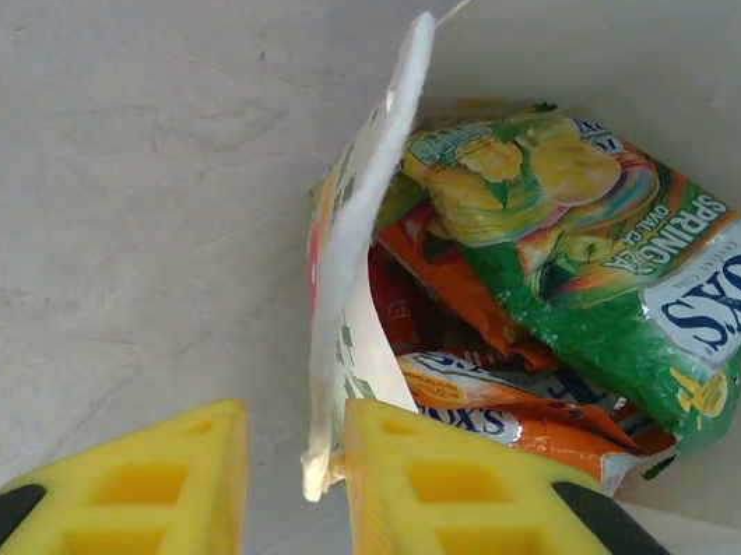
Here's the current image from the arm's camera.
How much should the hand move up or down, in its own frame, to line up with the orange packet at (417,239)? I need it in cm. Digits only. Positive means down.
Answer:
4.6
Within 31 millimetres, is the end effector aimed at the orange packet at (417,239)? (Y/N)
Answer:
N.
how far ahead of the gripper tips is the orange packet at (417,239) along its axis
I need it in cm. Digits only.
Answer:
15.6
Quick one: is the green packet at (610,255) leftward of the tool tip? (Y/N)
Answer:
N.
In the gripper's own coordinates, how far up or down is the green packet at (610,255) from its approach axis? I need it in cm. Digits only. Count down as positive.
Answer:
2.4
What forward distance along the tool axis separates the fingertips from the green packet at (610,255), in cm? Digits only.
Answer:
10.2
